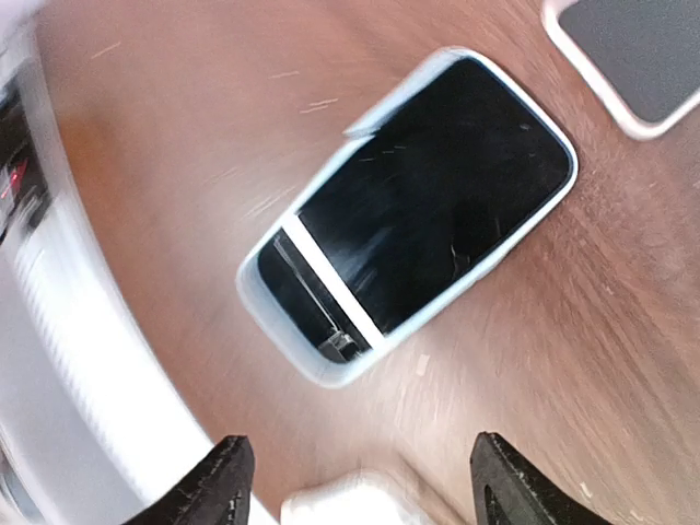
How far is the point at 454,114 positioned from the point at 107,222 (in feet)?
0.750

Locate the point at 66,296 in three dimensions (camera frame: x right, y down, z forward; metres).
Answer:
(-0.238, 0.030, 0.241)

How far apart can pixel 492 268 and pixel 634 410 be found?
0.109 meters

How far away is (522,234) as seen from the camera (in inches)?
5.52

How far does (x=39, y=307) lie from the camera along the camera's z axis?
25.8cm

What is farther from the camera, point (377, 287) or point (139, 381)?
point (139, 381)

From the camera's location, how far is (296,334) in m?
0.178

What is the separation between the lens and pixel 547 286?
0.148 meters

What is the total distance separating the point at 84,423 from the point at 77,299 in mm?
126

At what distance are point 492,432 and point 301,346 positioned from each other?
105mm

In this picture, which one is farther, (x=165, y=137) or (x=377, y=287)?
(x=165, y=137)

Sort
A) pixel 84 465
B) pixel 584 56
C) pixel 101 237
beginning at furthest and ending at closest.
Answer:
pixel 84 465 > pixel 101 237 > pixel 584 56

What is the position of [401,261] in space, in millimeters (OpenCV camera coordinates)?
(20, 1, 156)

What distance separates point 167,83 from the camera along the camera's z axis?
193 millimetres

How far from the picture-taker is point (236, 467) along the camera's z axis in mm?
81

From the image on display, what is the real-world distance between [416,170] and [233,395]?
0.159m

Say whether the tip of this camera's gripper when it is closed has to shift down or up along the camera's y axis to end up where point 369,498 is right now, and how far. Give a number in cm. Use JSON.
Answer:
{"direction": "down", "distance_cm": 7.8}

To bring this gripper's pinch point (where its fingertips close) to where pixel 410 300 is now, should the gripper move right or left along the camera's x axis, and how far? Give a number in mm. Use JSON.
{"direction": "right", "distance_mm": 22}

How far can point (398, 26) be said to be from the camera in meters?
0.153

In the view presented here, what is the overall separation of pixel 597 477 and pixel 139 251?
11.87 inches

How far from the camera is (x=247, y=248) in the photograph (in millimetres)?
186

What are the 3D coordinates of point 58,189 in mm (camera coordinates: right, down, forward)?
(-245, -58, 234)

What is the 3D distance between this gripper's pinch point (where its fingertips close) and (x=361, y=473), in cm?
11.0

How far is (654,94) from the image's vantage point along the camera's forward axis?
4.47 inches

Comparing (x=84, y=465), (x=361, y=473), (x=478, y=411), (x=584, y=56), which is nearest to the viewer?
(x=584, y=56)

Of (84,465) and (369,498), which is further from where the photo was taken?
(84,465)

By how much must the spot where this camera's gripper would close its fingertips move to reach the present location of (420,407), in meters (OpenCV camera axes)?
(0.030, 0.017, 0.077)
